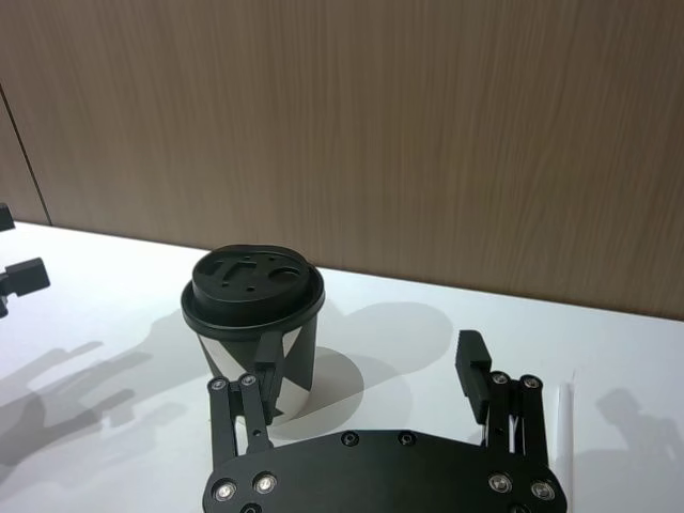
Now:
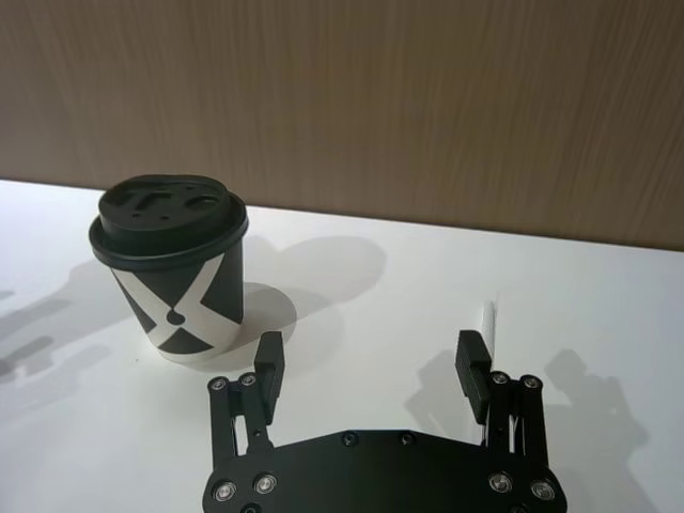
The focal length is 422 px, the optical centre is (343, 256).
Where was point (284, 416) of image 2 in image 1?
hidden
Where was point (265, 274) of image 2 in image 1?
[334, 340]
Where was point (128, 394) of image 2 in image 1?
[201, 455]
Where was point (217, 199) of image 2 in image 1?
[298, 271]
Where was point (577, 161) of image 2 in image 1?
[658, 236]
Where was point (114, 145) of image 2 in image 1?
[197, 207]
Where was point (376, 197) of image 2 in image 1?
[442, 264]
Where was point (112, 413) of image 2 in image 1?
[186, 473]
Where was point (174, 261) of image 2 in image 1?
[258, 332]
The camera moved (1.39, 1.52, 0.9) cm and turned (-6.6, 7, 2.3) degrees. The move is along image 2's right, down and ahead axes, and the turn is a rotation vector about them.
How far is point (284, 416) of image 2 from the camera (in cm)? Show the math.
Same point in image 1: hidden, so can't triangulate
Estimated depth ≈ 24.8 cm
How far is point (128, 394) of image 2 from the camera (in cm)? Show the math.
Same point in image 1: (201, 455)
Lens distortion: small
Without the rotation = (201, 455) rotated by (6.6, -7, -2.3) degrees = (157, 413)
Shift in x = 157 - 128 = 29 px
Pixels from centre = 157 - 343 = -186 px
Depth = (focal length · move right - pixels from centre · move ahead) / shift = (422 · 1.39 - (-186) · 0.9) / 29 = (586.58 - (-167.4)) / 29 = 753.98 / 29 = 26.0 cm
